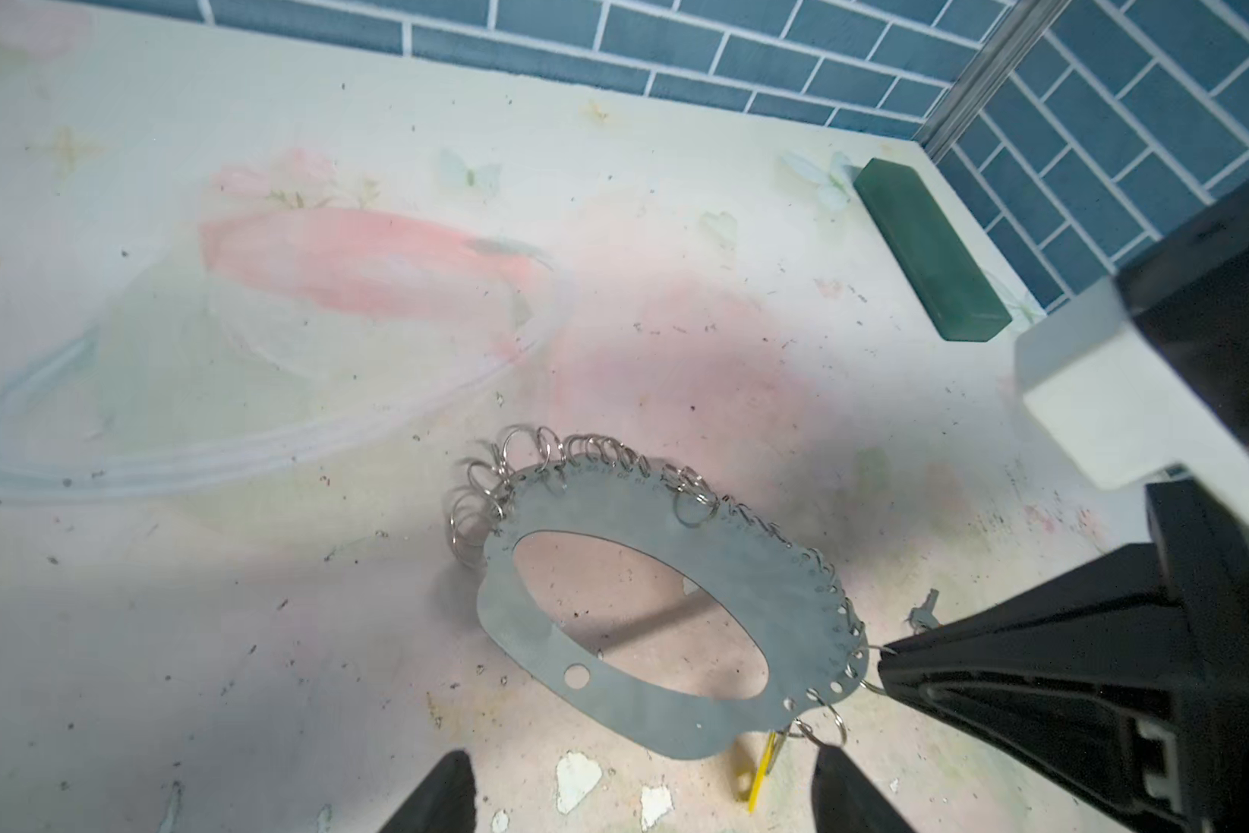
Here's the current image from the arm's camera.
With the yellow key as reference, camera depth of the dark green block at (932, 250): farther.
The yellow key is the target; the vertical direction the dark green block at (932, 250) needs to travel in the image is down.
